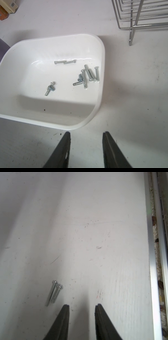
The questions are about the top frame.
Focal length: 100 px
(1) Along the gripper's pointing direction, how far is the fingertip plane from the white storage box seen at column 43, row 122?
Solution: Approx. 4.0 cm
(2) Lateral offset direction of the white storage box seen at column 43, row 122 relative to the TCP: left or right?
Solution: Left
